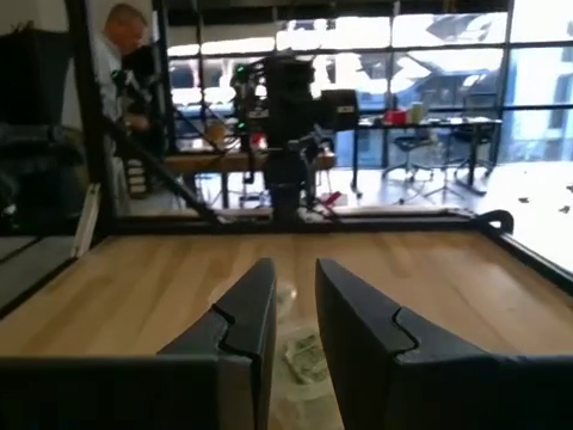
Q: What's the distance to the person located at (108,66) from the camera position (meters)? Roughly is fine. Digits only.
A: 0.72
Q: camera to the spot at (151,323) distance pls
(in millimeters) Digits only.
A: 458
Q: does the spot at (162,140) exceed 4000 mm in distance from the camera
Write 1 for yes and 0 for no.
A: 0
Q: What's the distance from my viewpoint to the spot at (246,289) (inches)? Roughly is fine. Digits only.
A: 3
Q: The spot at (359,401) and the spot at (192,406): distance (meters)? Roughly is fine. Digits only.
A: 0.05
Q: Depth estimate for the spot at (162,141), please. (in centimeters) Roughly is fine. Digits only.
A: 183
